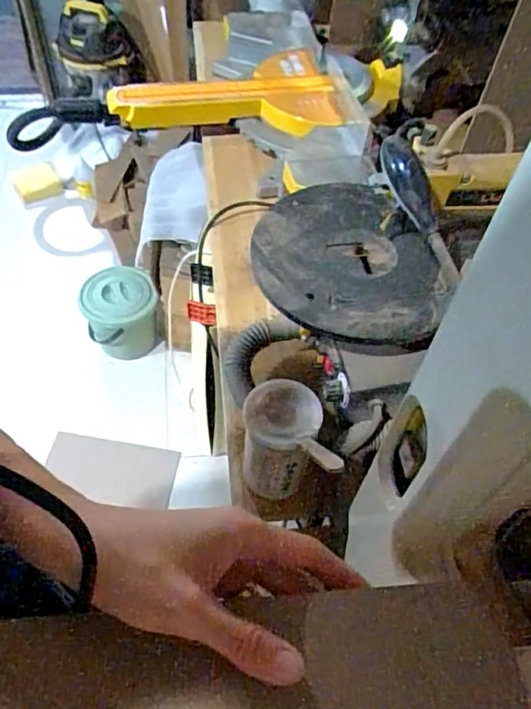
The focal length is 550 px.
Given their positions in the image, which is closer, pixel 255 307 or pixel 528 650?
pixel 528 650

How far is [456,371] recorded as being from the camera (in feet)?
0.846

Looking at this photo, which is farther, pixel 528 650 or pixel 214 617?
pixel 528 650

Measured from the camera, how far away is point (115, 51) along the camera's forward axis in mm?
1770

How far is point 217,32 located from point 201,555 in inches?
47.26

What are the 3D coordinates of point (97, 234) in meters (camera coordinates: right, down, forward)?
(-0.544, -0.386, 1.800)

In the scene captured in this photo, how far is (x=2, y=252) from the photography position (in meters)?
1.898

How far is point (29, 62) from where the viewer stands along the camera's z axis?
207.3 centimetres

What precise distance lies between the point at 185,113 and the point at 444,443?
81.2cm

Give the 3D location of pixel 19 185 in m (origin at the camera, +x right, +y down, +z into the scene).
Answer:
(-0.828, -0.566, 1.880)

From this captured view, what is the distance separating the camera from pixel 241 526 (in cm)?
25.5

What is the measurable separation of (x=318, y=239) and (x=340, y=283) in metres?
0.067

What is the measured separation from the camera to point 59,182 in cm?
186.7

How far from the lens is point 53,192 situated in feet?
6.075

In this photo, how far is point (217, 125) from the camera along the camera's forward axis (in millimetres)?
961

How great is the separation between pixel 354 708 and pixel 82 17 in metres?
1.966

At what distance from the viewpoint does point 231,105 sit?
939 mm

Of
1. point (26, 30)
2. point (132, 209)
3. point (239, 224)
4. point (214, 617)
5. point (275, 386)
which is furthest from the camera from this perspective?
point (26, 30)

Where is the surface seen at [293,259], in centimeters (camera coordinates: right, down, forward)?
(3.0, -10.2, 59.9)

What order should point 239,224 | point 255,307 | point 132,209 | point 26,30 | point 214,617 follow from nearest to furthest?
1. point 214,617
2. point 255,307
3. point 239,224
4. point 132,209
5. point 26,30

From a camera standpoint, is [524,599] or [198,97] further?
[198,97]

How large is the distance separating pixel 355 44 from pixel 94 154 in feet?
3.344

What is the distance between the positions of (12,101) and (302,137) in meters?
1.492
